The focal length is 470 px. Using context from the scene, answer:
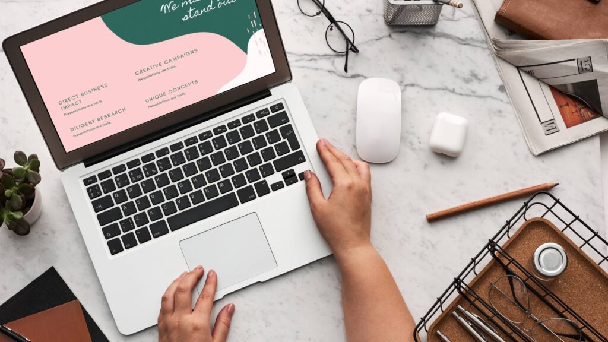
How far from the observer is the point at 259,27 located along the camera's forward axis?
784 mm

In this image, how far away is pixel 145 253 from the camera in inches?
32.8

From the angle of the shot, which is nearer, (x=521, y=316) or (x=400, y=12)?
(x=521, y=316)

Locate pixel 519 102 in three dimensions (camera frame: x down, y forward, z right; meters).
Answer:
(-0.13, 0.90, 0.42)

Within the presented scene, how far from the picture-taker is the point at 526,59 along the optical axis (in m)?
0.88

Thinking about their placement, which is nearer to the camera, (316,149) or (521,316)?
(521,316)

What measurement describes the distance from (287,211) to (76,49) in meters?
0.44

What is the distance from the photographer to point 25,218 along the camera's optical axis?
850 mm

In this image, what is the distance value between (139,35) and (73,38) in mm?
101

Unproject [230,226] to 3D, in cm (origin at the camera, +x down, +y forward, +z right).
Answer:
(10, 84, -13)

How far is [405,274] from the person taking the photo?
2.84 ft

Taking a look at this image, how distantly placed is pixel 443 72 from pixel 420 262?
1.23ft

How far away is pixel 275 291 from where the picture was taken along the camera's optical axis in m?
0.86

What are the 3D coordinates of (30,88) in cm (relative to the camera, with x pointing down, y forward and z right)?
(-13, 75, -44)

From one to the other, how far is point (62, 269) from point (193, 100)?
41 cm

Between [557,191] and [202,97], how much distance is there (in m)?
0.68

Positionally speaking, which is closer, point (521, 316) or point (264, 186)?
point (521, 316)

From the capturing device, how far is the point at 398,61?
92 centimetres

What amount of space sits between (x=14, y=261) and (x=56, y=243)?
0.09 metres

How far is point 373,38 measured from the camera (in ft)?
3.05

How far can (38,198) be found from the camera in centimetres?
87
